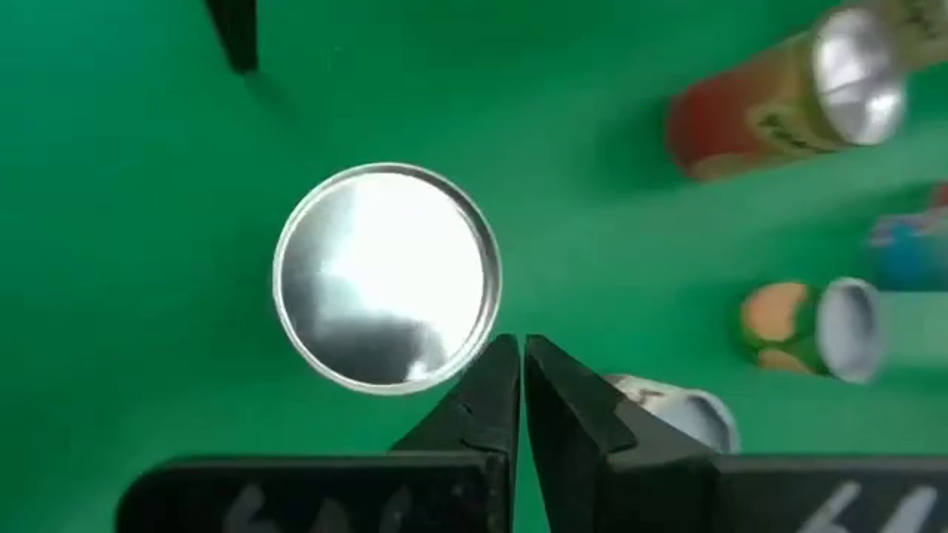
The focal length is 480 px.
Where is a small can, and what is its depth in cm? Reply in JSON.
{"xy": [808, 102], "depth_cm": 22.6}
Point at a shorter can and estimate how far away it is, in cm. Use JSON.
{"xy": [810, 326], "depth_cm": 29.1}
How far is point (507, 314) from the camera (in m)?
0.254
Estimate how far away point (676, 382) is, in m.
0.299
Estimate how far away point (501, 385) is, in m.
0.078
